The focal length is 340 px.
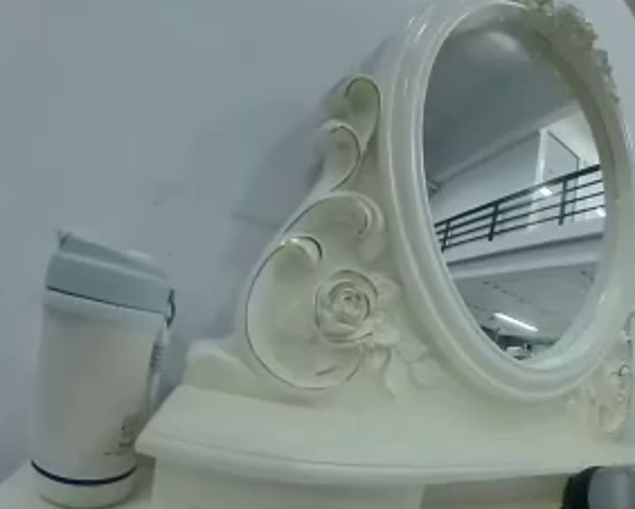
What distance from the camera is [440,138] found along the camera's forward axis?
43.3 cm

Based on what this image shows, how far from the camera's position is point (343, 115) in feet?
1.138

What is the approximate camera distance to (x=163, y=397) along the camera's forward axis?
0.289 metres

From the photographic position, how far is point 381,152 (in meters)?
0.338

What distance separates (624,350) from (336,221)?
21.71 inches

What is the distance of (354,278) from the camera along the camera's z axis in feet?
1.016

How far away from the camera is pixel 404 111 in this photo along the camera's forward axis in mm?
349

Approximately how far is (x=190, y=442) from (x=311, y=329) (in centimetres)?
16.4

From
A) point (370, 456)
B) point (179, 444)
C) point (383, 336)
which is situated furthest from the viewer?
point (383, 336)

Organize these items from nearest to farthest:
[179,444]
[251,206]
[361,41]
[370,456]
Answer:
[179,444], [370,456], [251,206], [361,41]

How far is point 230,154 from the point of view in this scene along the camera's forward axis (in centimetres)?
36.9

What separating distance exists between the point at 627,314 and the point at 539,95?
0.429 meters

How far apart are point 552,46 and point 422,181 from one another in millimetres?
487

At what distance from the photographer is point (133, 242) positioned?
327mm

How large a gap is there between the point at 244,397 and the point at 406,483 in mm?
162

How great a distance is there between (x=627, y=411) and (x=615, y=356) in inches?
4.69

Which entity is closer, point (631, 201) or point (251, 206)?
point (251, 206)

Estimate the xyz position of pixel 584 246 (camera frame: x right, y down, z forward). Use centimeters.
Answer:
(48.5, -4.2, 51.6)

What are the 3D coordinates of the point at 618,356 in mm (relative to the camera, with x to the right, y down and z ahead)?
(511, 151, 416)

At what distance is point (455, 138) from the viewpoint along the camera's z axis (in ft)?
1.469

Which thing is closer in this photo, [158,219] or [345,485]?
[345,485]

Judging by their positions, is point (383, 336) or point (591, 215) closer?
point (383, 336)

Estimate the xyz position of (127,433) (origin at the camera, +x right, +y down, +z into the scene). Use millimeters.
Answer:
(-141, 116, 214)
